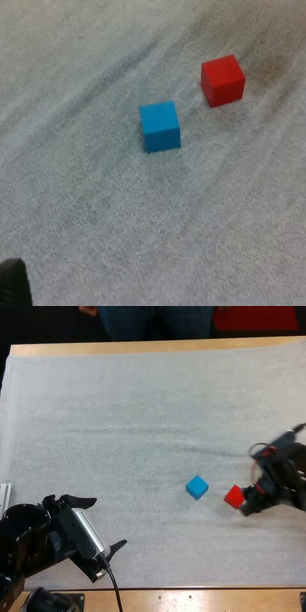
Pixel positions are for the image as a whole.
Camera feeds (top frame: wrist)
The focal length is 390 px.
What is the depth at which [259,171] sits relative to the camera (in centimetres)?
38.6

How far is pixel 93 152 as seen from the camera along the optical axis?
42.1cm

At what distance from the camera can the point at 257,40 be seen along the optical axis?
0.461 metres

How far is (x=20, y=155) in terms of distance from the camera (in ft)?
1.416

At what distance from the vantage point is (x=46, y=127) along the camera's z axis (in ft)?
1.457

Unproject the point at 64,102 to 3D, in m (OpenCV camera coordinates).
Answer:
(-0.104, -0.060, 0.458)

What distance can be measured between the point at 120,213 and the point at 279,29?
0.932 ft

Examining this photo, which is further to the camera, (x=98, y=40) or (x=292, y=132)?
(x=98, y=40)

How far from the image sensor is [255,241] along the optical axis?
355 mm

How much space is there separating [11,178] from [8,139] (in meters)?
0.050

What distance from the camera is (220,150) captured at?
40.2 cm

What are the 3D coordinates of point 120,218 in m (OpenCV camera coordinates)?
(-0.032, 0.065, 0.382)

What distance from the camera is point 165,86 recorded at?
0.449 meters

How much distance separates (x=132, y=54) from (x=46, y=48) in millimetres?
114

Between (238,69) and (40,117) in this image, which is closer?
(238,69)

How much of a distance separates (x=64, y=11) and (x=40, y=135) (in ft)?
0.624

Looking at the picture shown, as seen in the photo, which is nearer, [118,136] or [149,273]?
[149,273]
